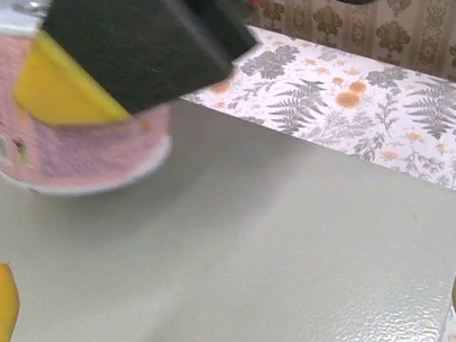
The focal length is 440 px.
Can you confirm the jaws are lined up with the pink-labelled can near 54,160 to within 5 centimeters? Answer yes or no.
no
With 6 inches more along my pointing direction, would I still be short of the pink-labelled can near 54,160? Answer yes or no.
no
